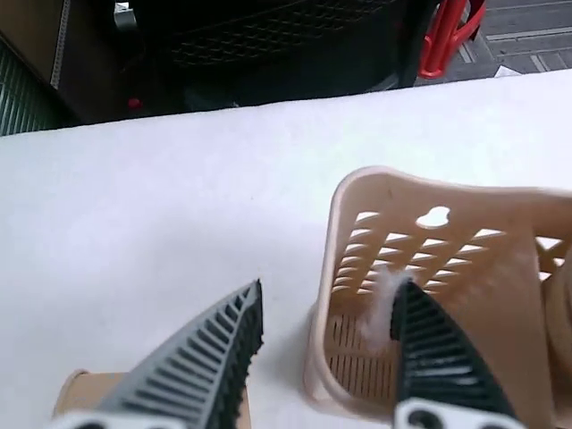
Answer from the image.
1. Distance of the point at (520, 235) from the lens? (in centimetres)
16.1cm
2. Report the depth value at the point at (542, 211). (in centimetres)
14.9cm
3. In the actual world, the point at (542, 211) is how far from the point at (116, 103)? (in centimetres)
117.6cm
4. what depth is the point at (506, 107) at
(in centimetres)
35.4cm
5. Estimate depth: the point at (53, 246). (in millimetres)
297mm
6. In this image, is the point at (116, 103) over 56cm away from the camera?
Yes
